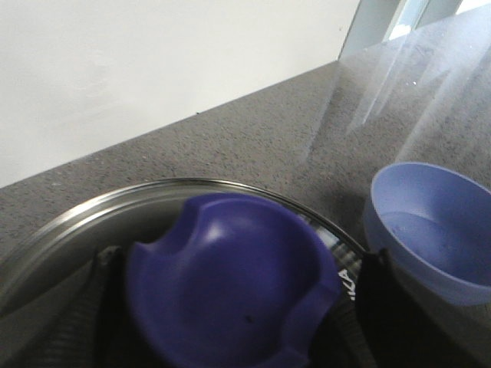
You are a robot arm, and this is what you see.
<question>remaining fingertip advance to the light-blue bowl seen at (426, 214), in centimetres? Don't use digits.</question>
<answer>twenty-five centimetres</answer>
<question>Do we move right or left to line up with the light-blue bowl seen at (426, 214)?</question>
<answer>right</answer>
